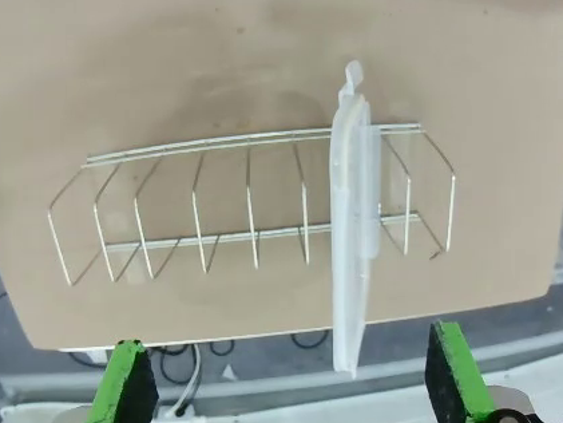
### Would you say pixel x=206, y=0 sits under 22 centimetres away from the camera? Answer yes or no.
no

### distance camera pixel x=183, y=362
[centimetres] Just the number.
161.1

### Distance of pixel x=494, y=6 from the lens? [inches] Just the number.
14.3

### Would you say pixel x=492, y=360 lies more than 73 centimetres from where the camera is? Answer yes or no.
yes

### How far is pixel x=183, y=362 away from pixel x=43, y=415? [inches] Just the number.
28.2

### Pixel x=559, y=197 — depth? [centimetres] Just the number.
43.1

